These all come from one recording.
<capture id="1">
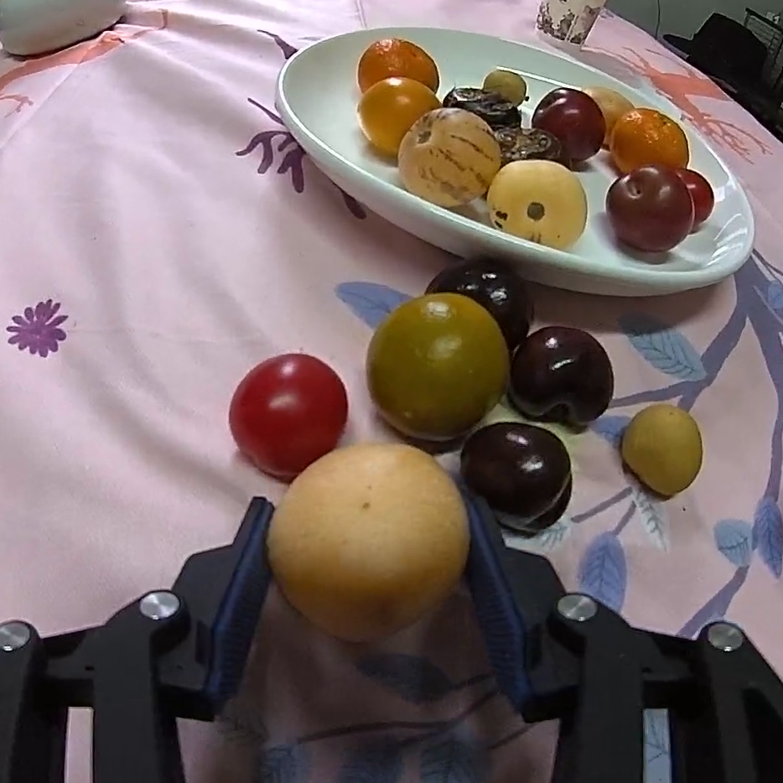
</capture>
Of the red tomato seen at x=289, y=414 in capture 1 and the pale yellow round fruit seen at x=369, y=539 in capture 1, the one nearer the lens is the pale yellow round fruit.
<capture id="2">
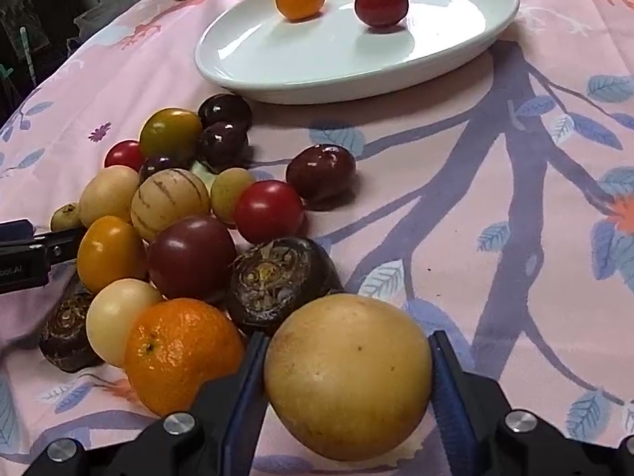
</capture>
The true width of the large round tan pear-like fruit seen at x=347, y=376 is 4 centimeters.
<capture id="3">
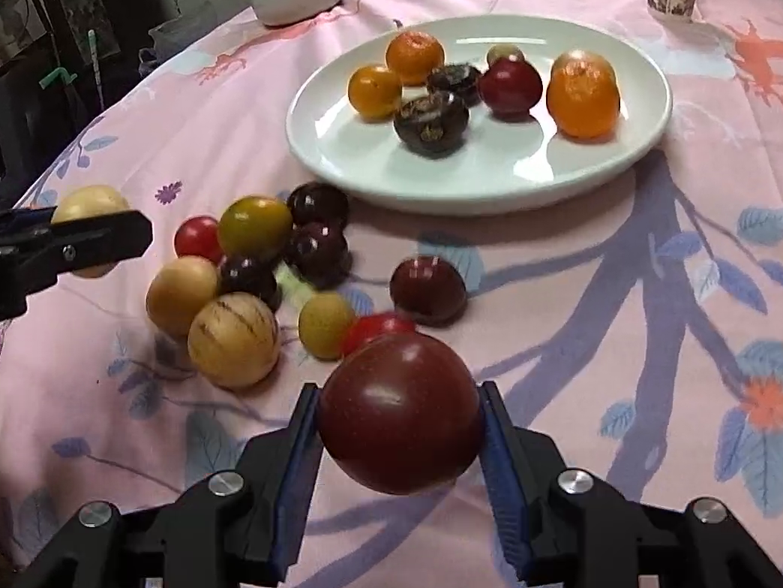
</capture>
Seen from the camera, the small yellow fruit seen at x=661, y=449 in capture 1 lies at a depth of 13 centimeters.
